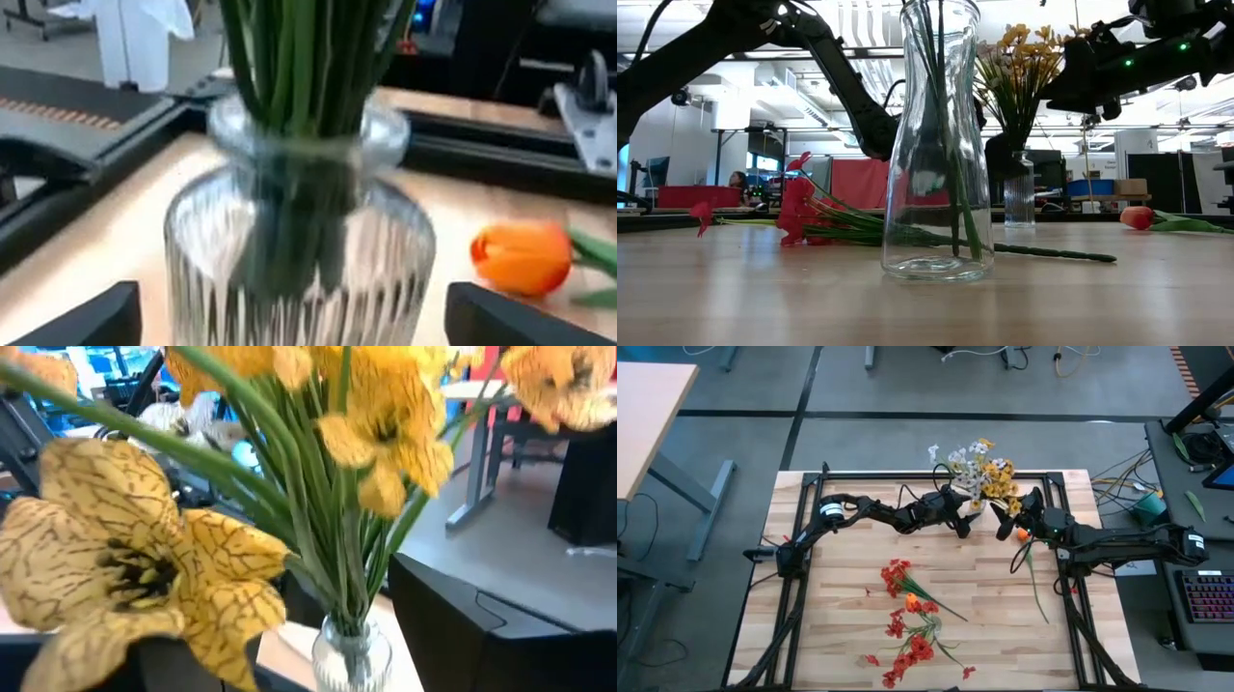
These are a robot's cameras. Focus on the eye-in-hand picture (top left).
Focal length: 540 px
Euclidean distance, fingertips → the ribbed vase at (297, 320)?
The gap is 1.8 cm.

